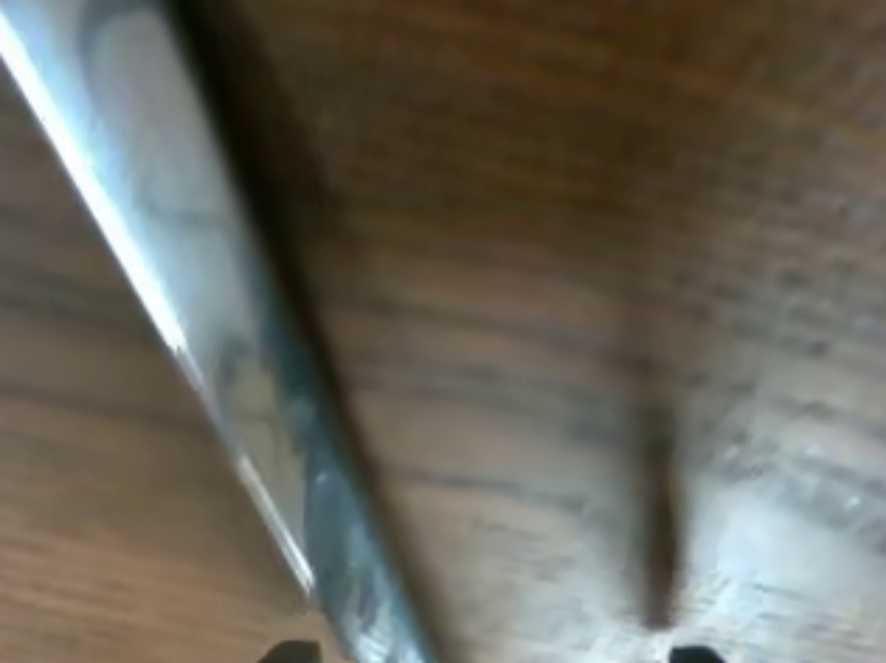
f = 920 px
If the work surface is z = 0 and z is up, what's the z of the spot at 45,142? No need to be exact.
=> 0.00 meters
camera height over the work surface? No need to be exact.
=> 0.08 meters
